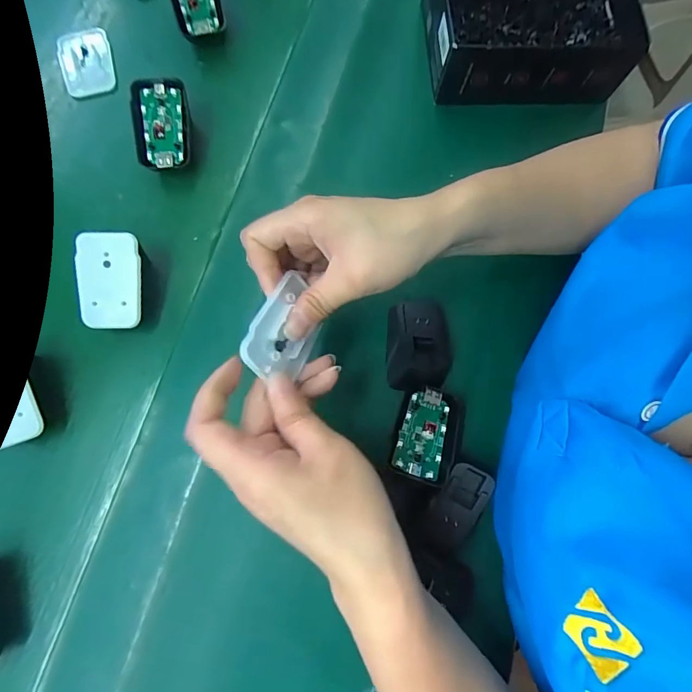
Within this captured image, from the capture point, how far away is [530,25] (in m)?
0.413

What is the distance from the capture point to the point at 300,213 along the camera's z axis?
235 millimetres

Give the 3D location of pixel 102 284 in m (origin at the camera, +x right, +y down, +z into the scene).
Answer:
(-0.179, -0.045, 0.317)

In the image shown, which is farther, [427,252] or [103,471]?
[103,471]

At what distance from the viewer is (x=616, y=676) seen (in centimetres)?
15.5

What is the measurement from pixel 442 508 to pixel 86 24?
528 millimetres

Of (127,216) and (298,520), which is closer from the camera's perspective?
(298,520)

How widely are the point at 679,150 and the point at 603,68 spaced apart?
0.529 ft

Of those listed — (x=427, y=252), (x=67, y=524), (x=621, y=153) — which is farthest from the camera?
(x=67, y=524)

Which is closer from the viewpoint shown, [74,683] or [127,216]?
[74,683]

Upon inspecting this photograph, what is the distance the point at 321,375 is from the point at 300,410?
0.032 m

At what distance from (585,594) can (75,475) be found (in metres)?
0.331

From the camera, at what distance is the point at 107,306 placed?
1.044 feet

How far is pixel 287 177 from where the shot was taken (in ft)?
1.204

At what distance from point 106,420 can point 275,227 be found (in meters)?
0.209

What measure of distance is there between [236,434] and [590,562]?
0.159 m

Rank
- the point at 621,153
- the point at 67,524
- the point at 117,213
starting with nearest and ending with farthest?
the point at 621,153, the point at 67,524, the point at 117,213

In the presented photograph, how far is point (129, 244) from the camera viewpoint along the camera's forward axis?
31.4 centimetres

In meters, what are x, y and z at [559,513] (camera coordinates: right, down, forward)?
(0.094, 0.074, 0.189)

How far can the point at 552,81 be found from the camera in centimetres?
37.7

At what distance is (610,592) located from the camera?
156 millimetres

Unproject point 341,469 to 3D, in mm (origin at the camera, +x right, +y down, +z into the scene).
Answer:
(-2, 57, 201)

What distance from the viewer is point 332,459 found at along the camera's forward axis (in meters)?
0.202
